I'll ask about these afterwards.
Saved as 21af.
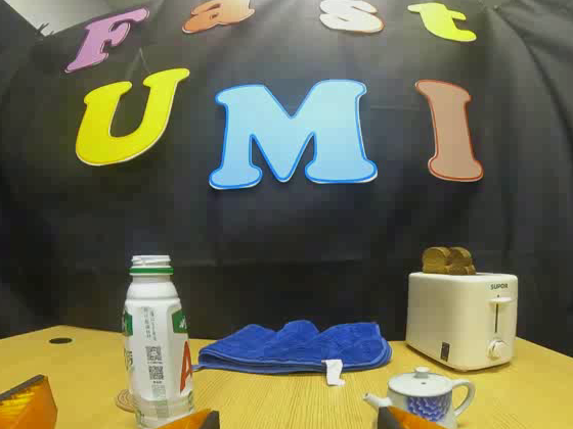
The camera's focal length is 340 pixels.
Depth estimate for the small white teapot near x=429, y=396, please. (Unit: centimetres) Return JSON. {"answer_cm": 20.8}
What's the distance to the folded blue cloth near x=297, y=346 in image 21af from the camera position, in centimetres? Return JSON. {"answer_cm": 46.0}
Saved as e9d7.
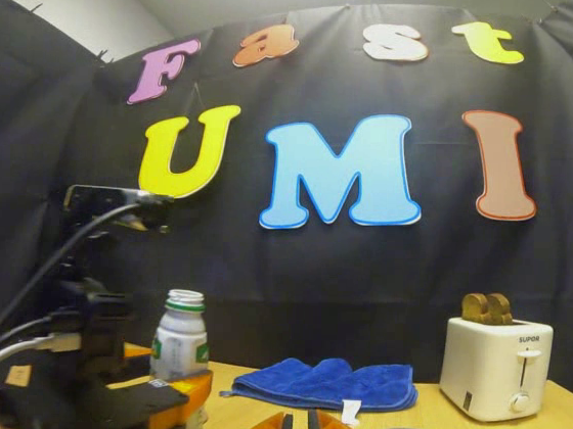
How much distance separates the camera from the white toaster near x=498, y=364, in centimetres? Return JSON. {"answer_cm": 33.0}
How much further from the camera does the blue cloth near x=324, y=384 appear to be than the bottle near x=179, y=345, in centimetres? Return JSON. {"answer_cm": 20.3}
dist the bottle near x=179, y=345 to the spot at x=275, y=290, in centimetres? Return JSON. {"answer_cm": 45.1}
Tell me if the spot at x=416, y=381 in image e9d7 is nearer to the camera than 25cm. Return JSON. {"answer": false}
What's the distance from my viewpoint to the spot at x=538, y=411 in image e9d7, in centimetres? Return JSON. {"answer_cm": 30.6}
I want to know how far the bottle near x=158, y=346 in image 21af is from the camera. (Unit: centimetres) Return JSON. {"answer_cm": 22.7}
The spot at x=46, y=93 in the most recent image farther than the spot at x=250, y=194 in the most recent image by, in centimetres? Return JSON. {"answer_cm": 12.2}
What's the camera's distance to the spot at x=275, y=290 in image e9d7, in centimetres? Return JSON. {"answer_cm": 69.4}
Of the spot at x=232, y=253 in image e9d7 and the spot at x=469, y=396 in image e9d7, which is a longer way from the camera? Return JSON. {"answer": "spot at x=232, y=253 in image e9d7"}
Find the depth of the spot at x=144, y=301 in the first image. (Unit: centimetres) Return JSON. {"answer_cm": 23.7}
